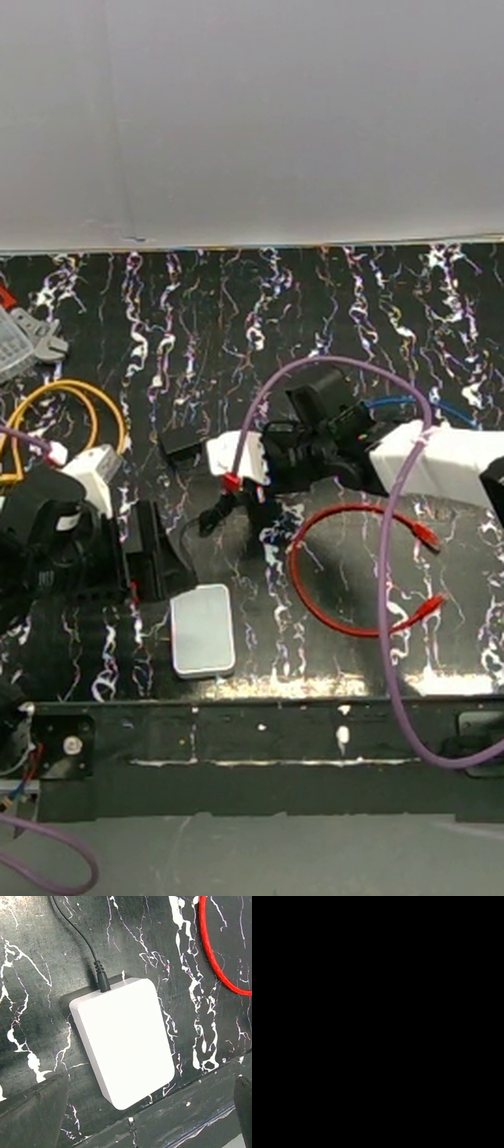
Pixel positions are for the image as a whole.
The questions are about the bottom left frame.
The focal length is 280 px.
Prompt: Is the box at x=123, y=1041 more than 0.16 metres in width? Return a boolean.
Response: False

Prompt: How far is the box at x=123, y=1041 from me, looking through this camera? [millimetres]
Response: Roughly 235 millimetres

